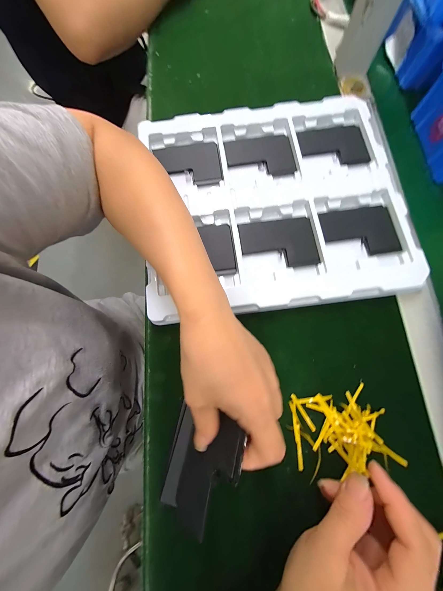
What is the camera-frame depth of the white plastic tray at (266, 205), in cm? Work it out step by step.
Edges: (140, 125), (424, 283)
True size across the view ~ 41.8 cm
Apparent size = sqrt((424 - 140)**2 + (283 - 125)**2) = 325 px
Focal length ~ 200 px
Depth = focal length * true size / apparent size = 200 * 41.8 / 325 = 25.7 cm
